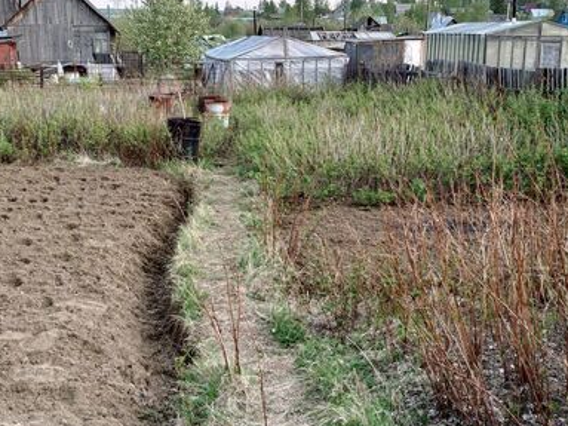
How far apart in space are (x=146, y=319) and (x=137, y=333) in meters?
0.23

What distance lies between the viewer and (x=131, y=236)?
5.28m

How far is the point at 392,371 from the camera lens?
3251mm

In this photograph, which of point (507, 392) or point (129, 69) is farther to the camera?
point (129, 69)

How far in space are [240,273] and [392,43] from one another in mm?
20232

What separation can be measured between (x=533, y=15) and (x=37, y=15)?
35.2 m

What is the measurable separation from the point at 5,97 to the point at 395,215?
6517mm

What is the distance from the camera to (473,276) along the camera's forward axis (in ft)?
9.93

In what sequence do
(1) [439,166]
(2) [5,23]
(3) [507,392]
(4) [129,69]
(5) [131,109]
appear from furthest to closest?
(2) [5,23]
(4) [129,69]
(5) [131,109]
(1) [439,166]
(3) [507,392]

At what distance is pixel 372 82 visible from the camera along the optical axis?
612 inches

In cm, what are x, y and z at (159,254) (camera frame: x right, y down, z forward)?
(-90, 30, 520)

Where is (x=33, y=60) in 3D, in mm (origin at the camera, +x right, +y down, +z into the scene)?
(-11842, -7242, 33486)

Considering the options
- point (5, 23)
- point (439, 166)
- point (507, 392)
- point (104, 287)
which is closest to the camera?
point (507, 392)

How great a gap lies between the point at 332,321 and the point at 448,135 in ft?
13.3

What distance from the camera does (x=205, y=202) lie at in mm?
6559

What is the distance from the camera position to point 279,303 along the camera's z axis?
4.07 metres

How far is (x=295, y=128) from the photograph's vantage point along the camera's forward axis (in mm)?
8208

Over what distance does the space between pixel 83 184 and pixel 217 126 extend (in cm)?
267

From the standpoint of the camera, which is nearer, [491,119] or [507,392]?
[507,392]

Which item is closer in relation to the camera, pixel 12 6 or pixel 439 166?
pixel 439 166

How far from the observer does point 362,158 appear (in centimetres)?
707

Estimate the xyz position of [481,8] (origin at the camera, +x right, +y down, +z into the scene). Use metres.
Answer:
(18.05, -18.87, 69.32)

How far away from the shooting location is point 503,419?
271 centimetres
